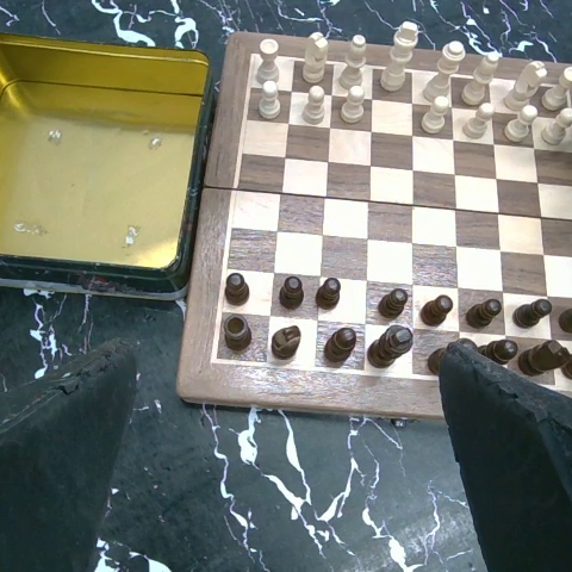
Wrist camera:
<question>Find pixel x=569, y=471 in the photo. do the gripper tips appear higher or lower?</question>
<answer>higher</answer>
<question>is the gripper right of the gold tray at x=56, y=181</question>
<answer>yes</answer>
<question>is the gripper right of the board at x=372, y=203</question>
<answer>no</answer>
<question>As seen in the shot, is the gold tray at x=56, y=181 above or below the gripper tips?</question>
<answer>above</answer>
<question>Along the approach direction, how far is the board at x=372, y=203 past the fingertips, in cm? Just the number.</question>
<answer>19.5</answer>
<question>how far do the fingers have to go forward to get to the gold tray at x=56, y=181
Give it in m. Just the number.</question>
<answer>0.221</answer>
